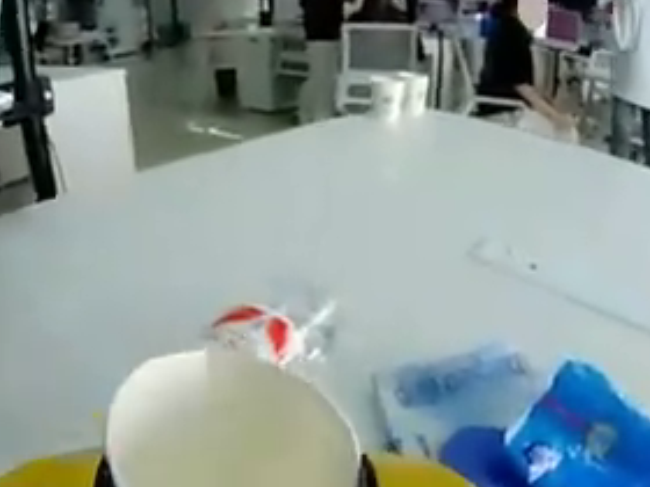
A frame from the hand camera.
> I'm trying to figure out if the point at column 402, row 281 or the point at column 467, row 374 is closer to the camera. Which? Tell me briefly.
The point at column 467, row 374 is nearer.
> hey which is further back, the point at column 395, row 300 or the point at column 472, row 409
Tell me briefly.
The point at column 395, row 300 sits farther back.
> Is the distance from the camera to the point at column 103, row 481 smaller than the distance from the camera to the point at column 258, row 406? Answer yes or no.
yes
